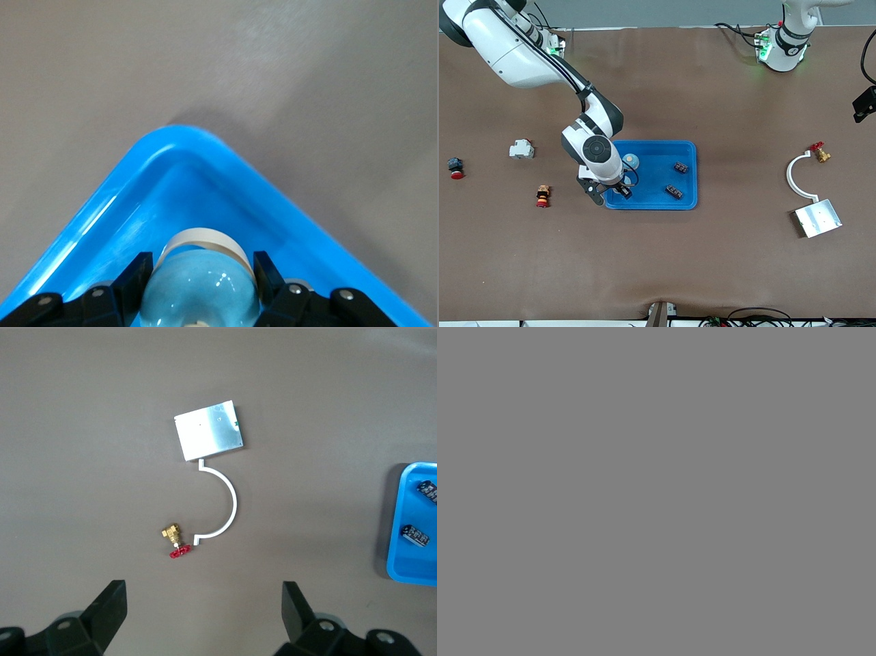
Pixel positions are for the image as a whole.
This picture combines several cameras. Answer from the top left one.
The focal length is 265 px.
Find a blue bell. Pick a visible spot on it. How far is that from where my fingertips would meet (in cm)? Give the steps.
Where the fingertips would meet: at (202, 260), depth ≈ 16.4 cm
Blue bell: at (201, 286), depth ≈ 11.9 cm
Forward = object depth - fingertip depth = 11.9 - 16.4 = -4.5 cm
Right of the fingertips ≈ 0.3 cm
Down from the fingertips ≈ -0.5 cm
Total distance = sqrt(forward^2 + right^2 + down^2) = sqrt((-4.5)^2 + 0.3^2 + (-0.5)^2) = 4.5 cm
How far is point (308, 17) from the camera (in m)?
0.175
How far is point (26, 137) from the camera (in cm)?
18.5
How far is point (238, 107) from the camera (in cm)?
18.2
